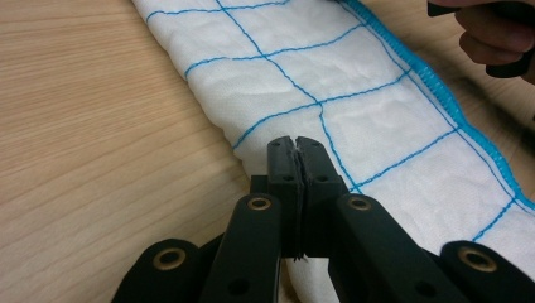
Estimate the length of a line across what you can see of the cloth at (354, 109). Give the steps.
Actual size ≈ 23.3 cm
Endpoints: (146, 21), (513, 177)
Size in pixels = sqrt((513 - 146)^2 + (177 - 21)^2) = 399 px
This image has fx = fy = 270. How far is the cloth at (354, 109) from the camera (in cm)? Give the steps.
Distance = focal length * actual size / size in pixels = 270 * 23.3 / 399 = 15.8 cm
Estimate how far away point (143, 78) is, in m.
0.14
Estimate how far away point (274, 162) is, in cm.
8.7
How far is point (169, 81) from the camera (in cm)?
13.9
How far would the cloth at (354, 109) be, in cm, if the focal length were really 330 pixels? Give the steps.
Distance = focal length * actual size / size in pixels = 330 * 23.3 / 399 = 19.3 cm
